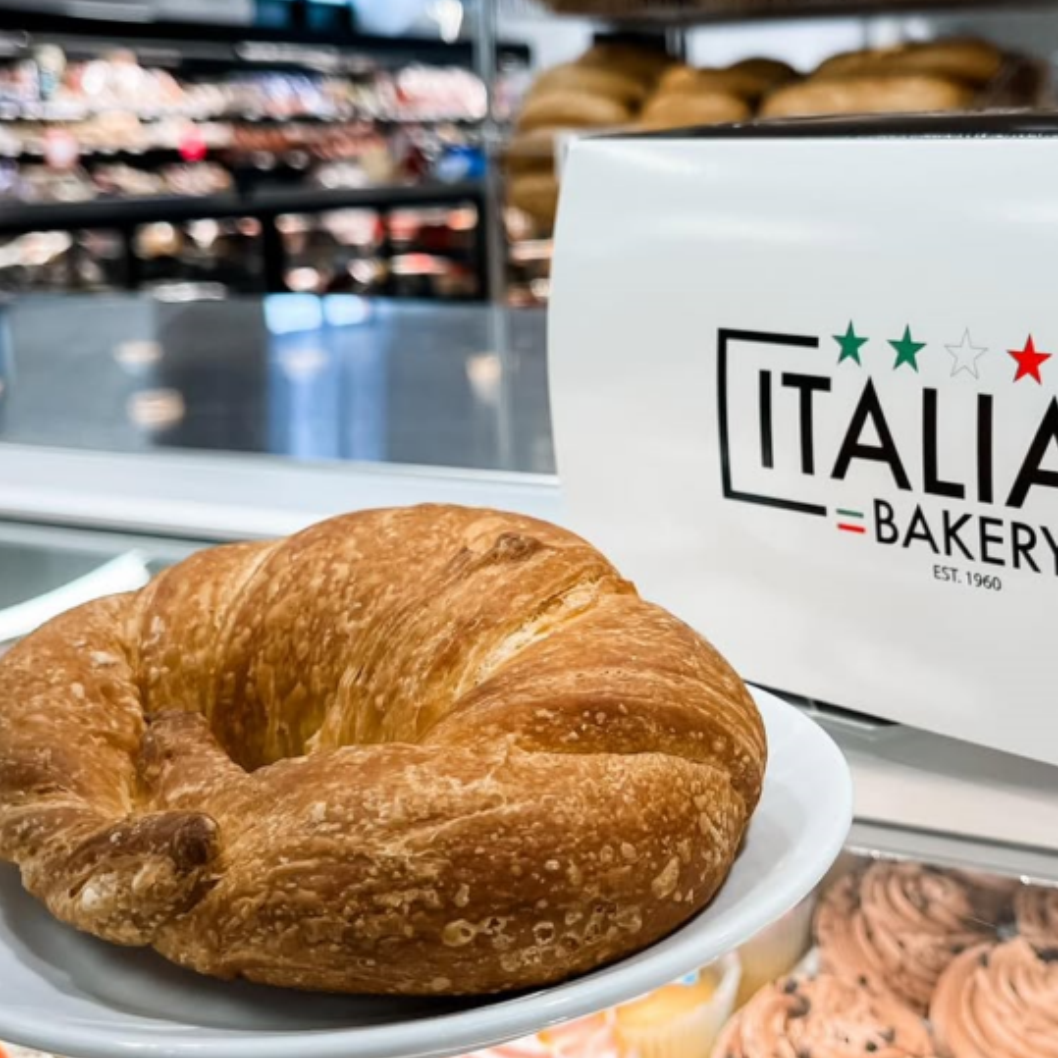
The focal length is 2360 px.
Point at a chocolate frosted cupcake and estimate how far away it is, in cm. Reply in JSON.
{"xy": [898, 929], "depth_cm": 82.8}
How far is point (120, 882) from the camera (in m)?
0.635
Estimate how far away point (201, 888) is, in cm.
63.0
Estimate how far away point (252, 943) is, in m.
0.625
